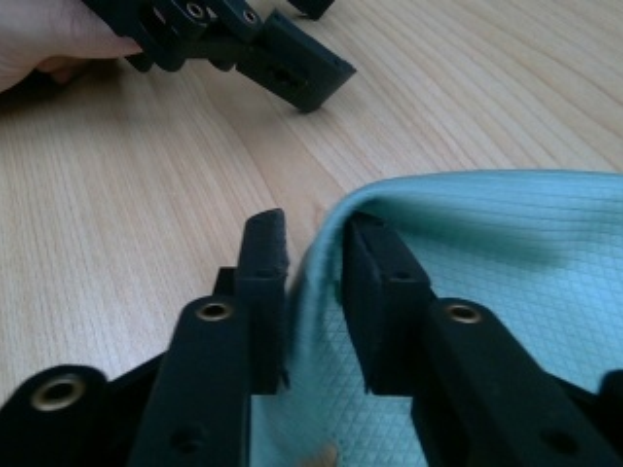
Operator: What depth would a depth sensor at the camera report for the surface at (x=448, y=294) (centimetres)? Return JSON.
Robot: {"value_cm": 12.0}
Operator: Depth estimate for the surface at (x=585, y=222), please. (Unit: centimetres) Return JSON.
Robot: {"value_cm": 11.3}
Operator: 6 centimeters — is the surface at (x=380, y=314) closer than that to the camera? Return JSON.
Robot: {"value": false}
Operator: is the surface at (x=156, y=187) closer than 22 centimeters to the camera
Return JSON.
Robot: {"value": true}
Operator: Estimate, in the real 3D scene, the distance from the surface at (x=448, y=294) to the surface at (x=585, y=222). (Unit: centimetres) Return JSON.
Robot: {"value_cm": 3.8}
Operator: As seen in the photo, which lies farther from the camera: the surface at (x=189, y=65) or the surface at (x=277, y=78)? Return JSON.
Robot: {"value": "surface at (x=189, y=65)"}
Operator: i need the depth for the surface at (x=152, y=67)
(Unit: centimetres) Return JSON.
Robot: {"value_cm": 19.2}
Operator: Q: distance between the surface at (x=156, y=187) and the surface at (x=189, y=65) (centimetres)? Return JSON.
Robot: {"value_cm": 7.1}
